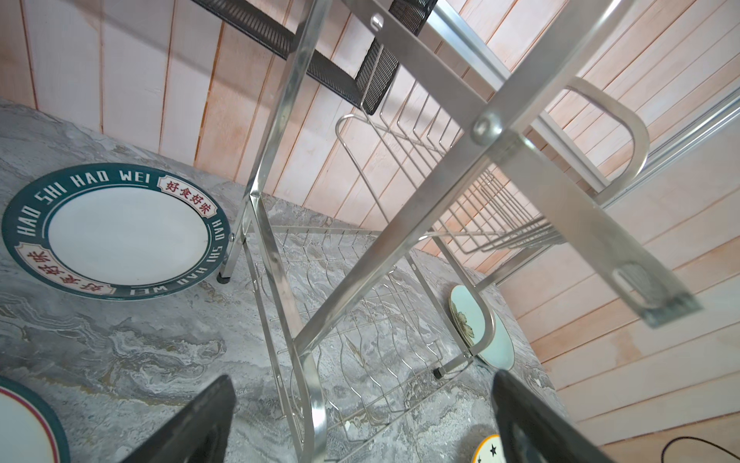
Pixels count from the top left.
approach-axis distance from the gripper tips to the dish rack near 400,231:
4.5 cm.
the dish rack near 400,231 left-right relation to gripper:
Right.
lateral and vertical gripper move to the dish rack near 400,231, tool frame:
1.7 cm to the right and 3.6 cm up.
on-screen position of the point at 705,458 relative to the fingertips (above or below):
Below.
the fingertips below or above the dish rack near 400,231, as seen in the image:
Below.
